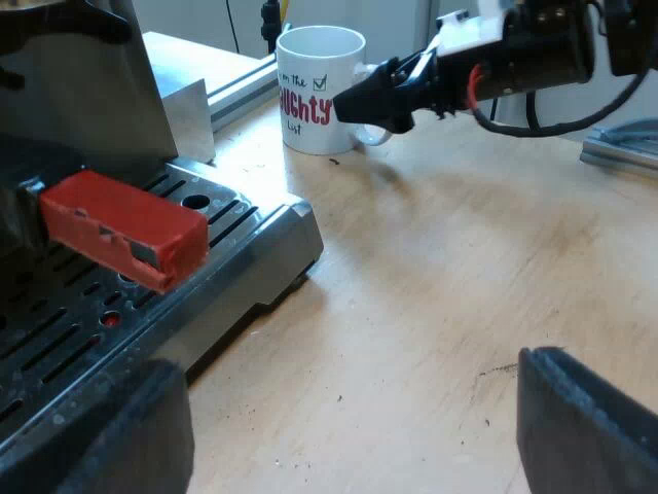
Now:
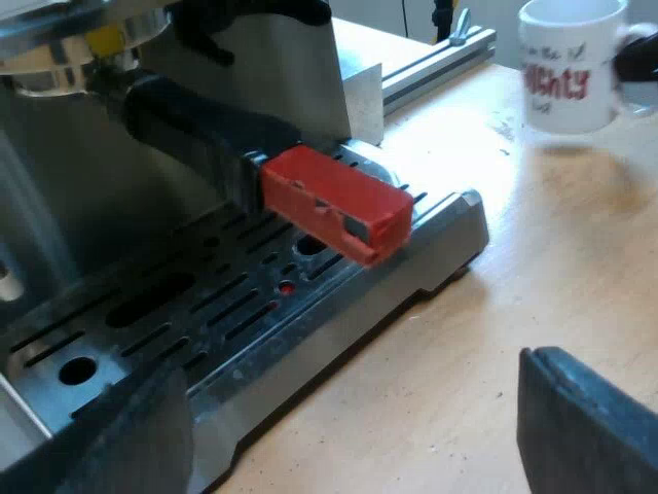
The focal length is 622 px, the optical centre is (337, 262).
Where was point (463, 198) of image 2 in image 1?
[292, 209]
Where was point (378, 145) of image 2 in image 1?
[210, 162]
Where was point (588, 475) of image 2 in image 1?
on the gripper
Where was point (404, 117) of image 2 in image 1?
[237, 132]
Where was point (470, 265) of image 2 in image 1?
[307, 273]
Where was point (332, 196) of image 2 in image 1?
[117, 222]
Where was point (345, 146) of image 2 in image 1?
[171, 165]
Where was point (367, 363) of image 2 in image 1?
[208, 386]
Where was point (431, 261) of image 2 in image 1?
[265, 275]
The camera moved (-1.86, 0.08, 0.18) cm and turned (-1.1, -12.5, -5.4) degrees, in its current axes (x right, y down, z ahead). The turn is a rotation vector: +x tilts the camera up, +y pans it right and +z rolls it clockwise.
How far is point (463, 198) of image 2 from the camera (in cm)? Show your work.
In image 1: (292, 209)
Lens distortion: small
With the camera's turn undone = (292, 209) rotated by (1.1, 12.5, 5.4) degrees = (434, 199)
Disparity in x = 434 - 463 = -29 px
Pixels from centre = 434 - 337 = 97 px
Depth = (focal length × move right - pixels from centre × move ahead) / disparity = (622 × (-1.86) - 97 × 0.18) / (-29) = (-1156.92 - 17.46) / (-29) = -1174.38 / (-29) = 40.5 cm
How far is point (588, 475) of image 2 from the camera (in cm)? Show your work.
In image 1: it moves with the camera, so can't triangulate
Depth ≈ 9.1 cm
